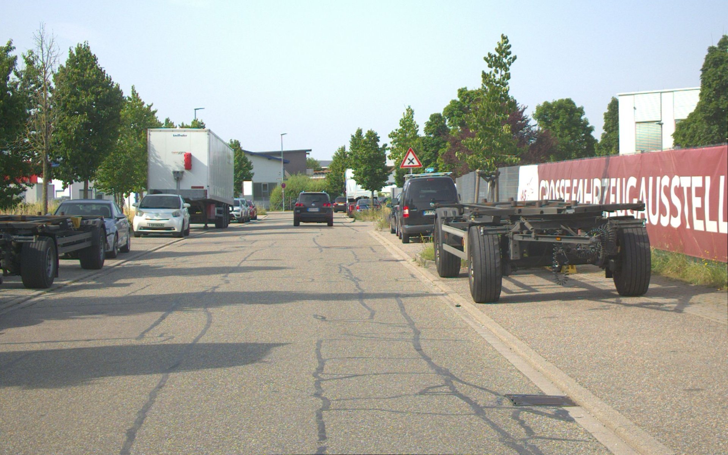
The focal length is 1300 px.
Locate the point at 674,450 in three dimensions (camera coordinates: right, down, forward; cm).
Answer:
(190, 137, 788)

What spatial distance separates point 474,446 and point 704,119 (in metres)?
63.1

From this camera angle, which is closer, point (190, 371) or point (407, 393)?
point (407, 393)

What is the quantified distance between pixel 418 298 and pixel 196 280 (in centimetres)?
543

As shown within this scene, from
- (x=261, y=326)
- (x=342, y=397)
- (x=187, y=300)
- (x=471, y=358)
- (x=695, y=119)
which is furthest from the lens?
(x=695, y=119)

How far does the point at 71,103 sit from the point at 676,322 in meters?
33.1

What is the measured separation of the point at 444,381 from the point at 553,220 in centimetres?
677

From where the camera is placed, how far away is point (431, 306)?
17983mm

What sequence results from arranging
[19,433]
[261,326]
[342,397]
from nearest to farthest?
1. [19,433]
2. [342,397]
3. [261,326]

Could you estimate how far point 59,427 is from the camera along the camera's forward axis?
8853mm

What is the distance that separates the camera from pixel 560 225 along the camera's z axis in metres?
17.5

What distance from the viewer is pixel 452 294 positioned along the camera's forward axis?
65.8 feet

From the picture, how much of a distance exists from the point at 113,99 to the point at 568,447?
38142 mm

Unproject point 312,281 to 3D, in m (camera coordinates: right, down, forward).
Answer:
(-0.86, 1.01, 22.63)

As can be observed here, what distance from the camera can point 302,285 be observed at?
2179 centimetres

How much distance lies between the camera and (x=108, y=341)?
14.2 m

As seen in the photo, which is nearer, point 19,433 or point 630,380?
point 19,433

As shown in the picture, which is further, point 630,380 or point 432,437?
point 630,380

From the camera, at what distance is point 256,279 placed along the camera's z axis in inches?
900

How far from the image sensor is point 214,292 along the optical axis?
20291mm

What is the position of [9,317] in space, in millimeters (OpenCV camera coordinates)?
(-4762, 1277, 17570)

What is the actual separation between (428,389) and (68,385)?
3040mm

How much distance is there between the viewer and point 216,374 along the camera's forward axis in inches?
450
